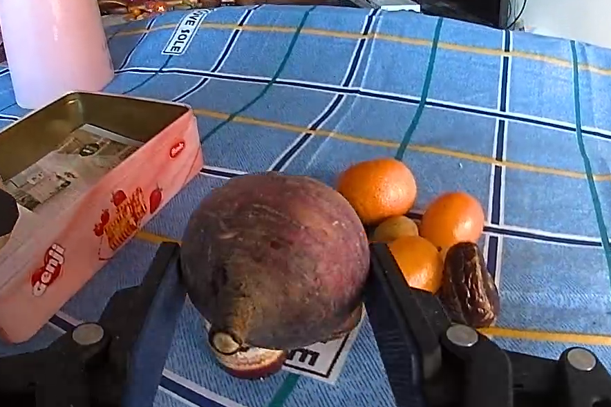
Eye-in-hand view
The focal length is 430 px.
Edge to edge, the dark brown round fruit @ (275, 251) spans 4.7 cm.
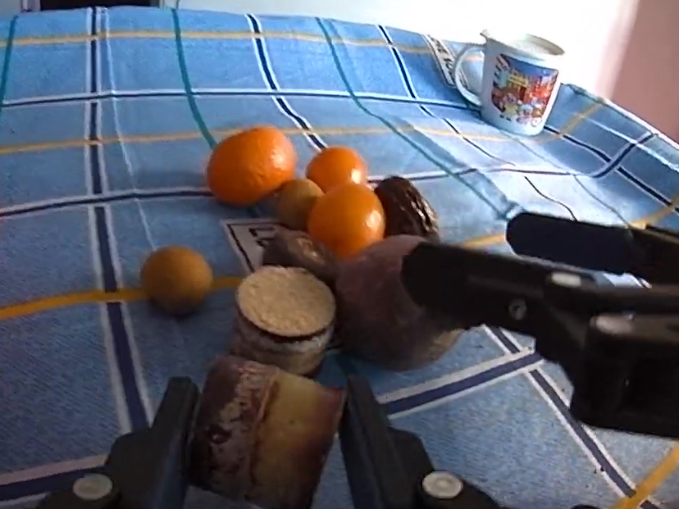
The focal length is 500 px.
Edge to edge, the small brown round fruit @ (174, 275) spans 2.6 cm.
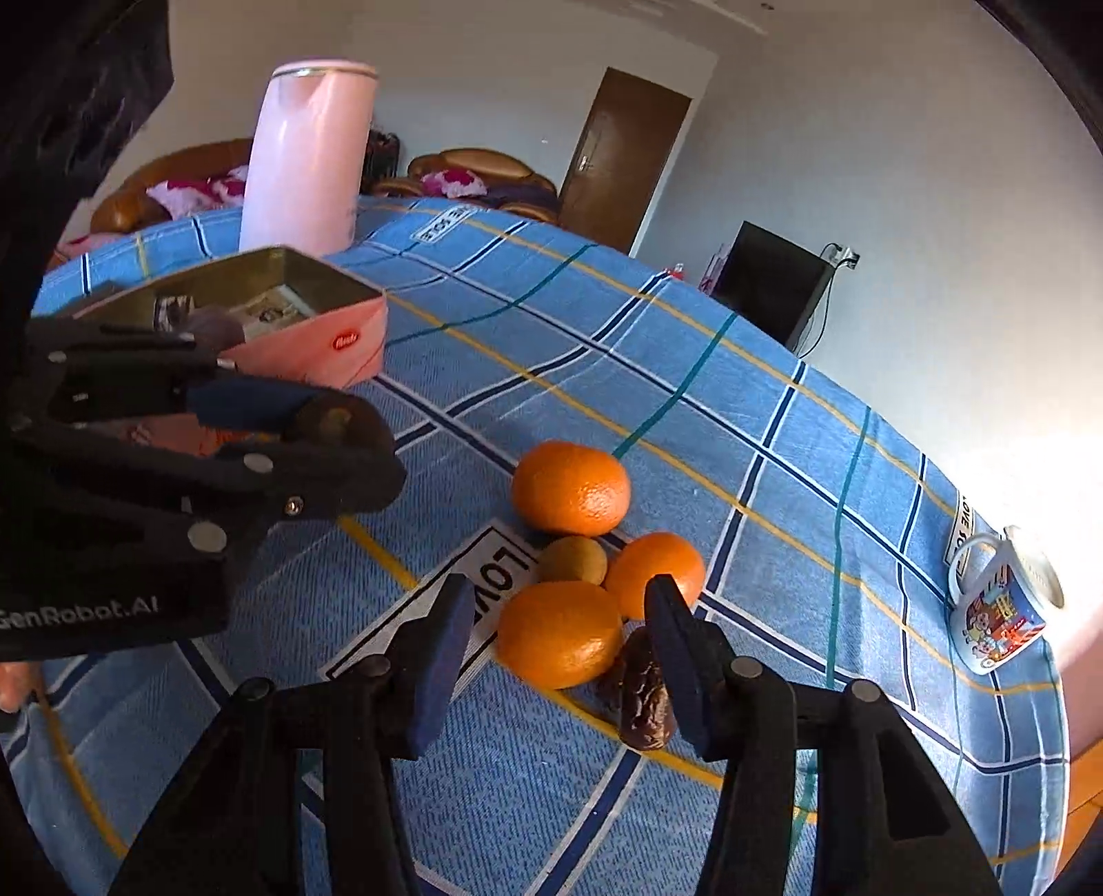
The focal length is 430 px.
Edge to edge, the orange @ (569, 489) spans 4.6 cm.
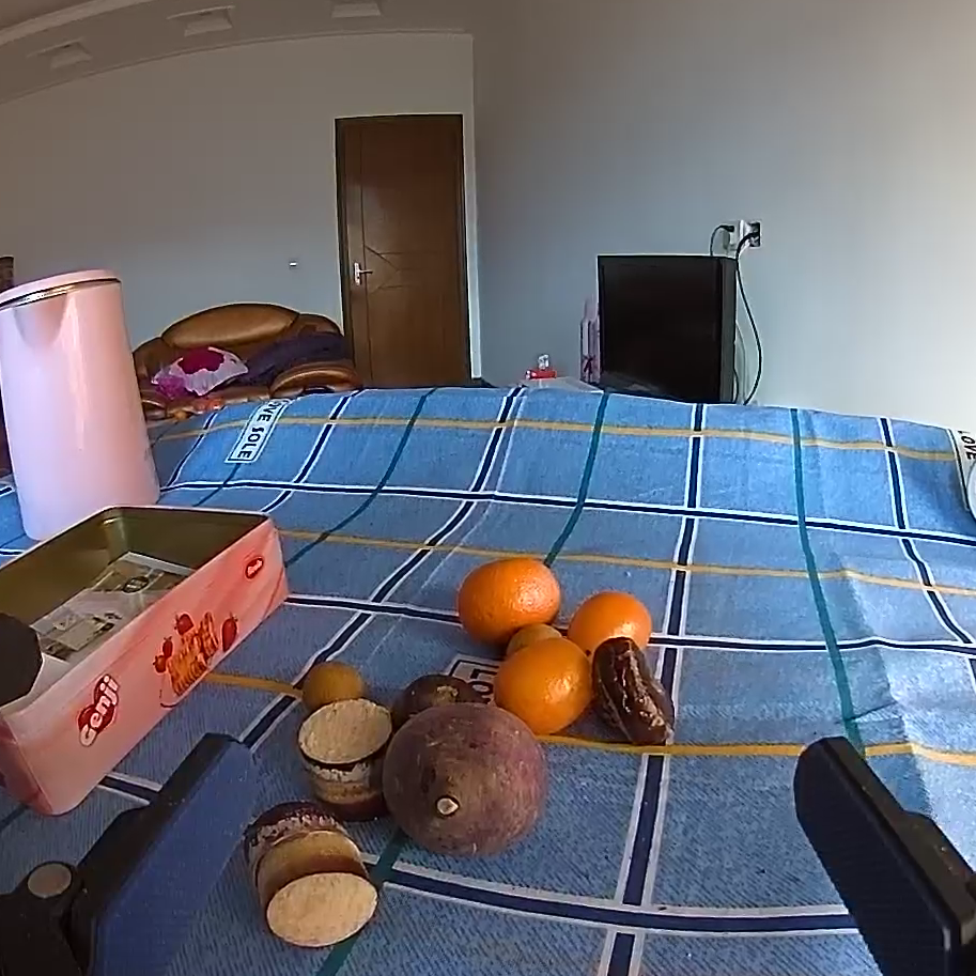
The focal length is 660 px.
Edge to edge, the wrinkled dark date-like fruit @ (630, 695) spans 2.4 cm.
